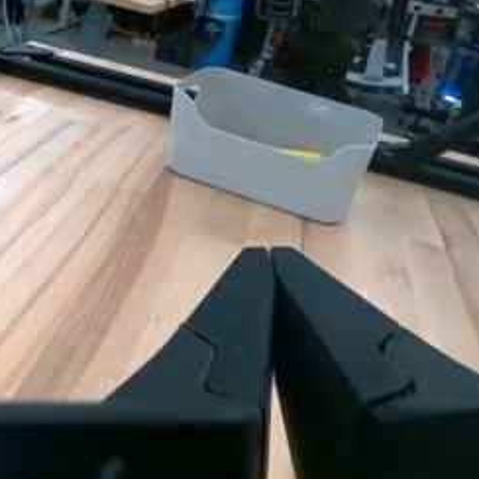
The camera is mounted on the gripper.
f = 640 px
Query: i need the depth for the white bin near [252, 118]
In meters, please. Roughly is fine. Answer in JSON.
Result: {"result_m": 0.68}
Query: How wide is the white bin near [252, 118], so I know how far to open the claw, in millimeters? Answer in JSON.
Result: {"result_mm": 183}
